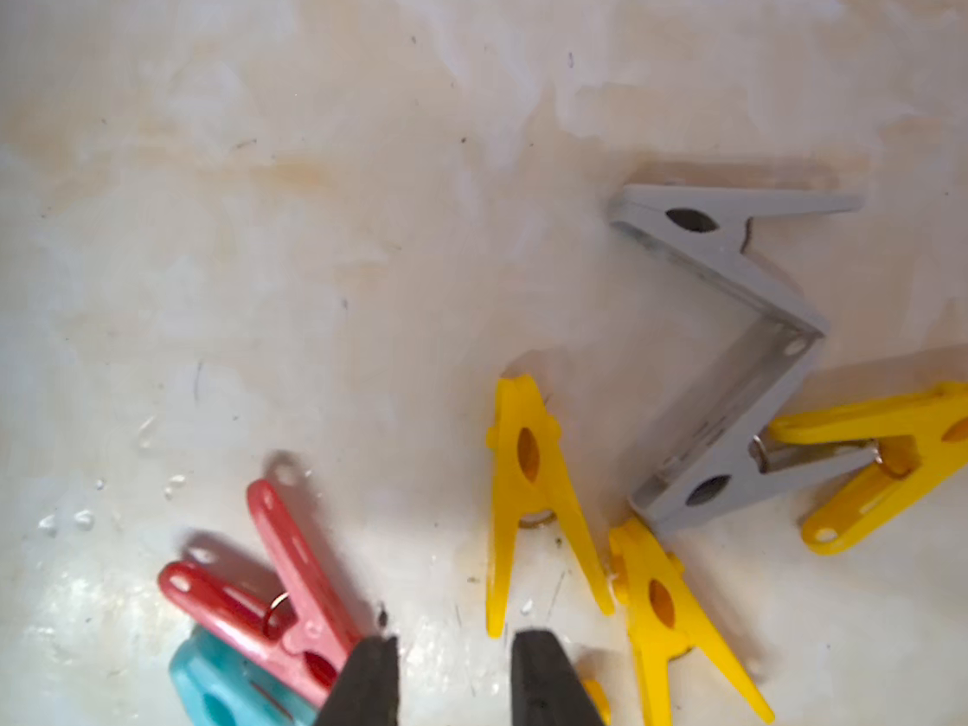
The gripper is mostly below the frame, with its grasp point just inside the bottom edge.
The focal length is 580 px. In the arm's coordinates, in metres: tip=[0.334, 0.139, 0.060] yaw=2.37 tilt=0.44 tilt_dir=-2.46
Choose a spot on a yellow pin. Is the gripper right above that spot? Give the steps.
Yellow pin: pixel (670, 626)
Spot straight below the gripper: (453, 571)
Error right in the image ≈ 0.050 m
Error up in the image ≈ -0.010 m
Image right, in the arm's axes = (cos(yaw), sin(yaw)) = (cos(2.37), sin(2.37)) = (-0.717, 0.697)
Image up, in the arm's axes = (-sin(yaw), cos(yaw)) = (-0.697, -0.717)
Move = error right × image right + error up × image up = 0.050 × (-0.717, 0.697) + (-0.010) × (-0.697, -0.717) = (-0.029, 0.042) m
New position = tip + move = (0.334, 0.139) + (-0.029, 0.042) = (0.305, 0.181) m
Distance to move = √((-0.029)² + 0.042²) = 0.051 m
Lined up (within 0.02 m)? 0.051 ≥ 0.02, so no
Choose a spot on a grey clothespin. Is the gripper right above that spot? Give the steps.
Grey clothespin: pixel (722, 472)
Spot straight below the gripper: (453, 571)
Error right in the image ≈ 0.060 m
Error up in the image ≈ 0.025 m
Image right, in the arm's axes = (cos(yaw), sin(yaw)) = (cos(2.37), sin(2.37)) = (-0.717, 0.697)
Image up, in the arm's axes = (-sin(yaw), cos(yaw)) = (-0.697, -0.717)
Move = error right × image right + error up × image up = 0.060 × (-0.717, 0.697) + 0.025 × (-0.697, -0.717) = (-0.060, 0.024) m
New position = tip + move = (0.334, 0.139) + (-0.060, 0.024) = (0.274, 0.163) m
Distance to move = √((-0.060)² + 0.024²) = 0.065 m
Lined up (within 0.02 m)? 0.065 ≥ 0.02, so no
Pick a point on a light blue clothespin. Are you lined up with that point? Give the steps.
Light blue clothespin: pixel (249, 716)
Spot straight below the gripper: (453, 571)
Error right in the image ≈ -0.047 m
Error up in the image ≈ -0.026 m
Image right, in the arm's axes = (cos(yaw), sin(yaw)) = (cos(2.37), sin(2.37)) = (-0.717, 0.697)
Image up, in the arm's axes = (-sin(yaw), cos(yaw)) = (-0.697, -0.717)
Move = error right × image right + error up × image up = -0.047 × (-0.717, 0.697) + (-0.026) × (-0.697, -0.717) = (0.052, -0.014) m
New position = tip + move = (0.334, 0.139) + (0.052, -0.014) = (0.386, 0.125) m
Distance to move = √(0.052² + (-0.014)²) = 0.054 m
Lined up (within 0.02 m)? 0.054 ≥ 0.02, so no
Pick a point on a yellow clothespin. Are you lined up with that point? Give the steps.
Yellow clothespin: pixel (936, 428)
Spot straight below the gripper: (453, 571)
Error right in the image ≈ 0.109 m
Error up in the image ≈ 0.034 m
Image right, in the arm's axes = (cos(yaw), sin(yaw)) = (cos(2.37), sin(2.37)) = (-0.717, 0.697)
Image up, in the arm's axes = (-sin(yaw), cos(yaw)) = (-0.697, -0.717)
Move = error right × image right + error up × image up = 0.109 × (-0.717, 0.697) + 0.034 × (-0.697, -0.717) = (-0.102, 0.052) m
New position = tip + move = (0.334, 0.139) + (-0.102, 0.052) = (0.232, 0.191) m
Distance to move = √((-0.102)² + 0.052²) = 0.114 m
Lined up (within 0.02 m)? 0.114 ≥ 0.02, so no
